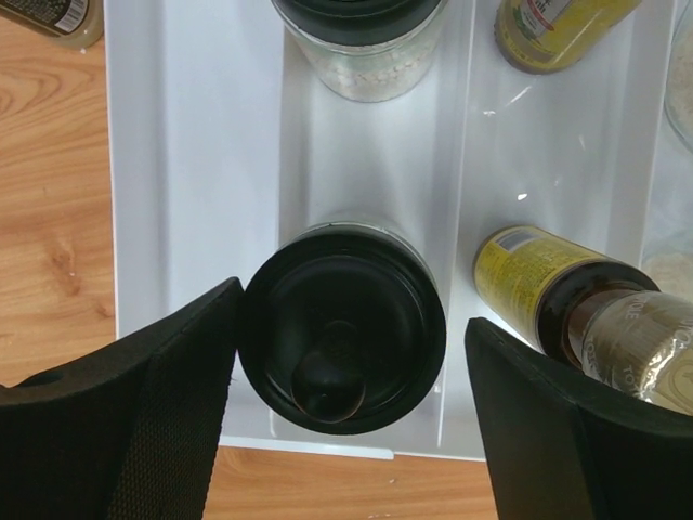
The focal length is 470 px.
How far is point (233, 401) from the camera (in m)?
0.254
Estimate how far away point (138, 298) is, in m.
0.231
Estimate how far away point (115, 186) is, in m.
0.210
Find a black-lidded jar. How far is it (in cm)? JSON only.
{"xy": [342, 324], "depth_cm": 12.5}
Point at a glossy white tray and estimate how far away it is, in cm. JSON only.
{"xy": [505, 146], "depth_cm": 23.0}
